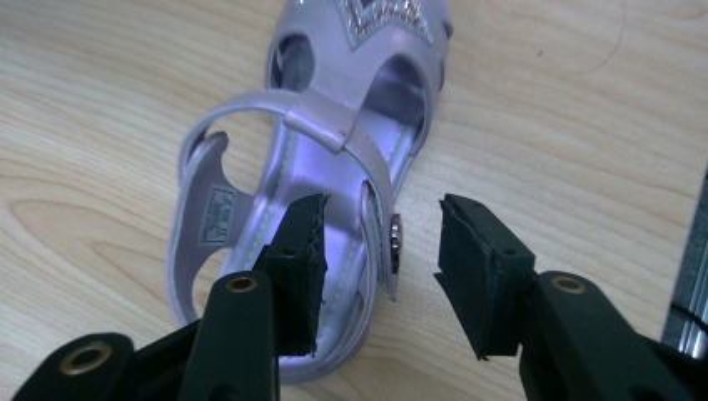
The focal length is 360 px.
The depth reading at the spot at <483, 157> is 0.16 m.
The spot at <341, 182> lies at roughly 0.14 m from the camera.
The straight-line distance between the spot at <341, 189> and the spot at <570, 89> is 0.12 m.
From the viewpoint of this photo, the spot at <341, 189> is 0.14 m away.
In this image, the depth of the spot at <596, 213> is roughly 0.15 m.
